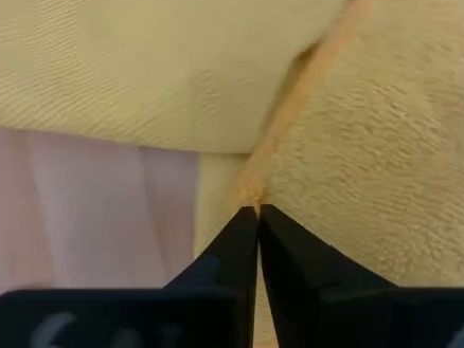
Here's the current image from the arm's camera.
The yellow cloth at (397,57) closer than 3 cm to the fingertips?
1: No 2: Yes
1
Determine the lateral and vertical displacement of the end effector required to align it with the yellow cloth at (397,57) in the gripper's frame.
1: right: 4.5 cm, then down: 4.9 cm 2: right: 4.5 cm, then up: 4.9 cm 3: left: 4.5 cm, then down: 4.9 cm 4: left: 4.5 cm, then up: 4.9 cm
2
